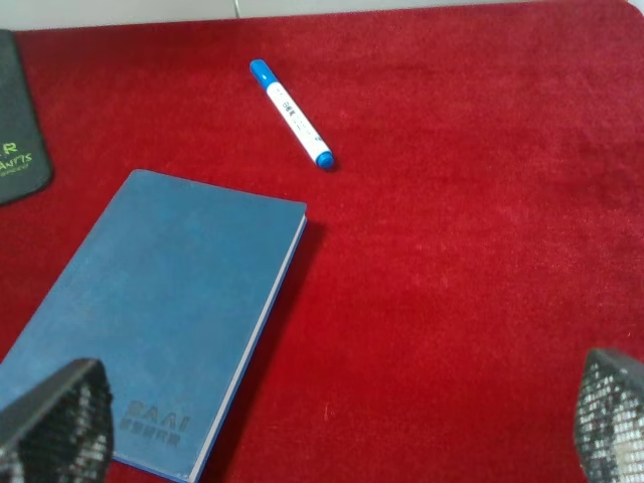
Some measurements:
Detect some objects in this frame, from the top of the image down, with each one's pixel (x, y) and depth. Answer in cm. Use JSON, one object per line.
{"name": "blue and white marker", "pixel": [318, 151], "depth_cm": 50.4}
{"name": "blue notebook", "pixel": [174, 287], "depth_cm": 43.1}

